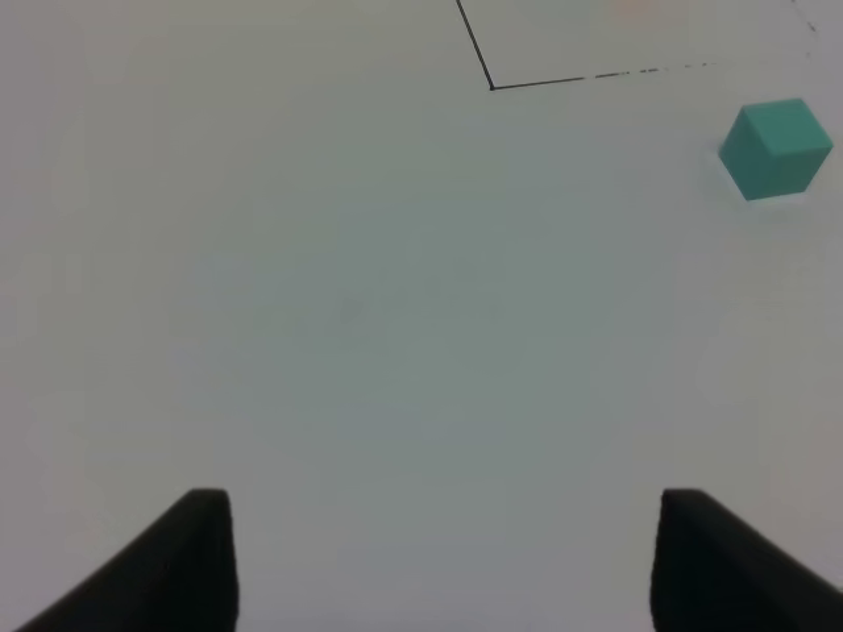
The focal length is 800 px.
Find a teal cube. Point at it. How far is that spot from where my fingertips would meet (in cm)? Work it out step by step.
Where the fingertips would meet: at (450, 515), depth ≈ 12.4 cm
Teal cube: at (776, 148), depth ≈ 46.2 cm
Ahead = object depth − fingertip depth = 46.2 − 12.4 = 33.8 cm
Right of the fingertips ≈ 19.6 cm
Down from the fingertips ≈ -12.9 cm
Straight-line distance = √(ahead² + right² + down²) = √(33.8² + 19.6² + (-12.9)²) = 41.1 cm
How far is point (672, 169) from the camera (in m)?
0.501
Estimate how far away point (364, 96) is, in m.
0.524
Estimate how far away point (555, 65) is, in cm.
55.6
